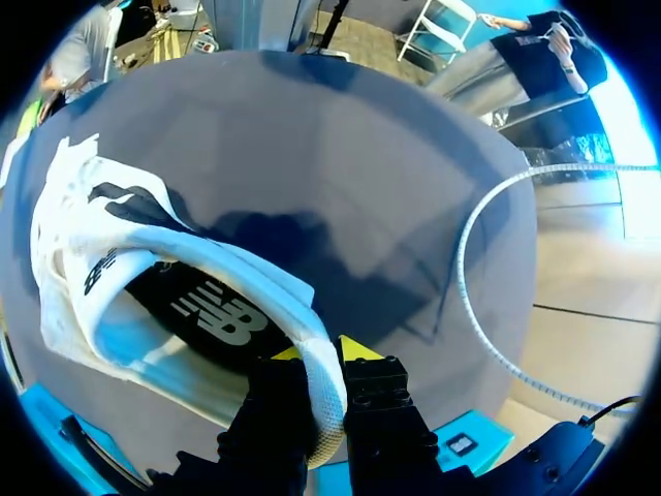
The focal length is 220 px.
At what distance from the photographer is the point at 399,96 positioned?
10.23 inches

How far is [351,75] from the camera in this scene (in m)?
0.239

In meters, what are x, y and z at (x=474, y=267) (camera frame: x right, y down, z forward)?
(0.237, 0.023, 0.298)

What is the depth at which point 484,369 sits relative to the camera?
0.323 meters

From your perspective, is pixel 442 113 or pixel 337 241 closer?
pixel 337 241

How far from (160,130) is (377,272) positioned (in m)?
0.321

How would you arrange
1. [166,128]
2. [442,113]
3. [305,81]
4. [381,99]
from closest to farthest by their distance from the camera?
[166,128] → [305,81] → [381,99] → [442,113]

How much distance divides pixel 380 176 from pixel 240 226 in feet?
0.563

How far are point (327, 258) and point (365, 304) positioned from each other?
0.069 m

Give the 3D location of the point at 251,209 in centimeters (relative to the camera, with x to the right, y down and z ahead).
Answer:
(-7.9, -4.5, 21.0)

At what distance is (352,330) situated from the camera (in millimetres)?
239

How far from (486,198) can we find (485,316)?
21.4cm

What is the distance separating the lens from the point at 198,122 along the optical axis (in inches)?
7.44

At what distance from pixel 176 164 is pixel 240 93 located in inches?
4.61

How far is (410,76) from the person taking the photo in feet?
3.937

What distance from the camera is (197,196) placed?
0.636ft

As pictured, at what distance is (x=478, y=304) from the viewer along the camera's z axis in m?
0.303

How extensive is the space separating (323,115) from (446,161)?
0.197 m

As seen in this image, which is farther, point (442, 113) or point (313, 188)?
point (442, 113)

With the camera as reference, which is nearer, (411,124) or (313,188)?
(313,188)

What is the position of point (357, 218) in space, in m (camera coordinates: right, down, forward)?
(0.032, -0.039, 0.241)

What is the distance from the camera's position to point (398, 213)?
25.5 cm

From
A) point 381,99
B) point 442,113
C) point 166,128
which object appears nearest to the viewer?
point 166,128
